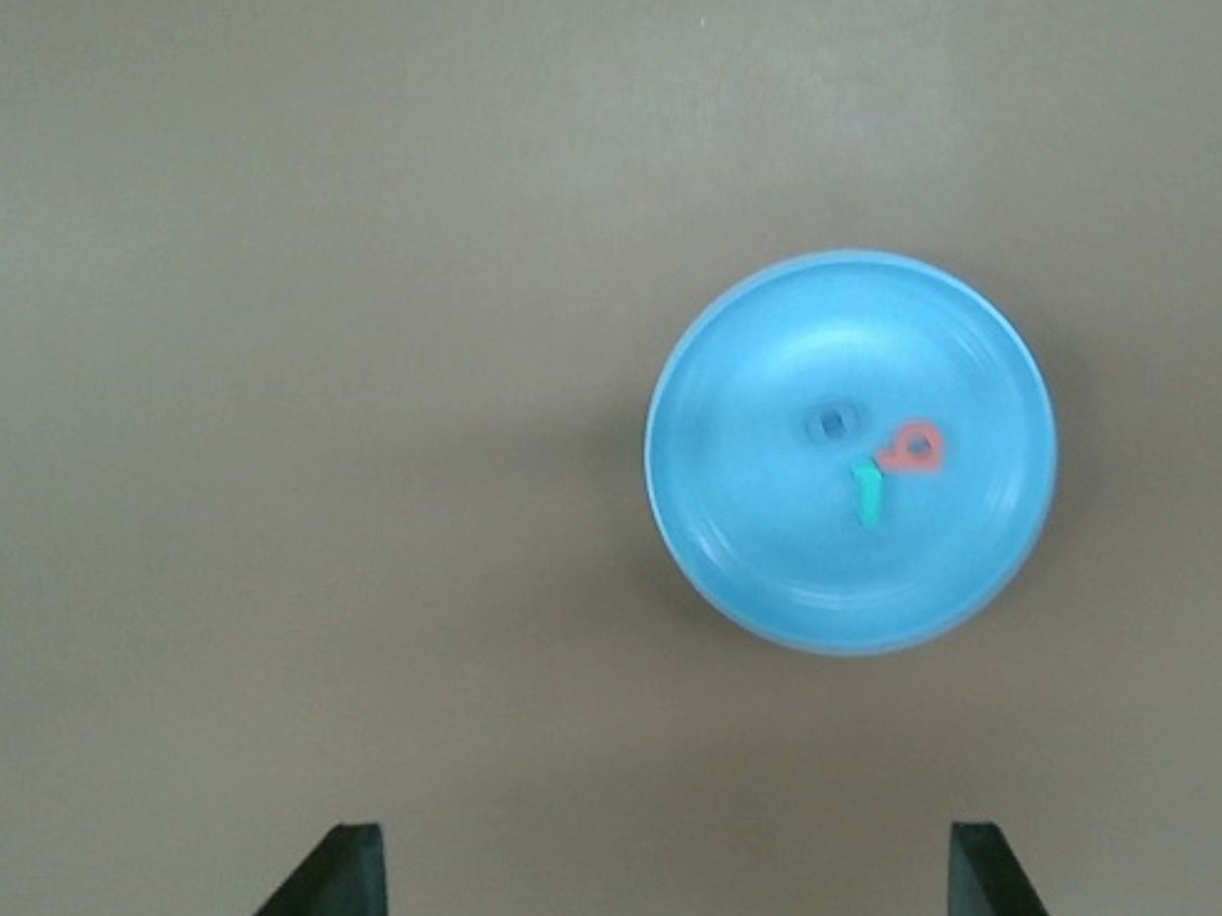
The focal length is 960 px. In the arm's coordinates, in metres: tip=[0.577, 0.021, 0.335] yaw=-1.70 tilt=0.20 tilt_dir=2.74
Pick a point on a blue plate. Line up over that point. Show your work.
Blue plate: pixel (773, 571)
Going straight down, the gripper lands at: (746, 423)
Error right in the picture: about 0.013 m
Error up in the picture: about -0.077 m
Picture right, in the arm's axes = (cos(yaw), sin(yaw)) = (cos(-1.70), sin(-1.70)) = (-0.129, -0.992)
Picture up, in the arm's axes = (-sin(yaw), cos(yaw)) = (0.992, -0.129)
Move = error right * picture right + error up * picture up = 0.013 * (-0.129, -0.992) + (-0.077) * (0.992, -0.129) = (-0.078, -0.003) m
Goal = tip + move = (0.577, 0.021) + (-0.078, -0.003) = (0.499, 0.018) m
Length of the move = sqrt((-0.078)^2 + (-0.003)^2) = 0.078 m
Lined up before the move (within 0.02 m)? 0.078 >= 0.02, so no
